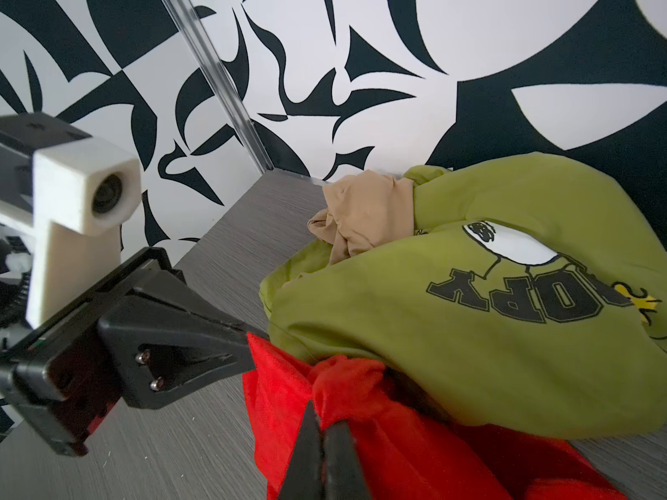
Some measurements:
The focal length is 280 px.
is the camera less than 80 centimetres away from the beige cloth seen at (361, 217) -> yes
Give me the range from the camera to the green shirt seen at (504, 368). -> The depth is 18.9 centimetres.
Camera distance of the spot at (357, 160)? -> Looks like 52.5 centimetres.
